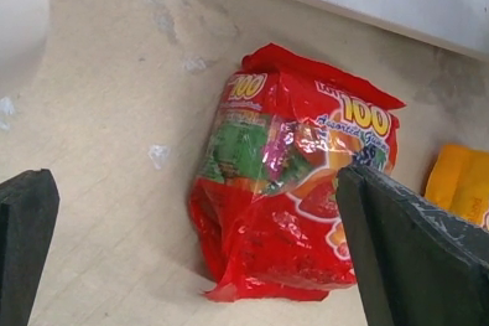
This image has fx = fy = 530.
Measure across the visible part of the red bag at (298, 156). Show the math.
Physical size ≈ 17.5 cm
Edge pixels: (252, 297), (329, 65)
Apparent size = √((329 - 252)² + (297 - 65)²) = 244 px
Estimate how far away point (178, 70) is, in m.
0.377
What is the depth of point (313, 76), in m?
0.371
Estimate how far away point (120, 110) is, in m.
0.353
